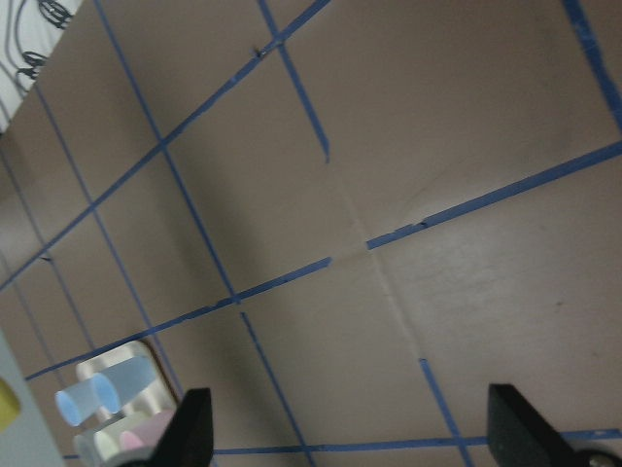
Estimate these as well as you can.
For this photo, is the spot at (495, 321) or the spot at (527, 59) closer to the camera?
the spot at (527, 59)
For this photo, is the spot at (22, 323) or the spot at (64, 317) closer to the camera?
the spot at (64, 317)
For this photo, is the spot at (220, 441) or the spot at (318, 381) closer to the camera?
the spot at (318, 381)
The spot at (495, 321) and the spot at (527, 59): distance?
235 millimeters
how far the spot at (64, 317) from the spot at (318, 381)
658 millimeters
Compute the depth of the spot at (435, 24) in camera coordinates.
385 millimeters
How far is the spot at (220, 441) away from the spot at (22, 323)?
675 millimeters
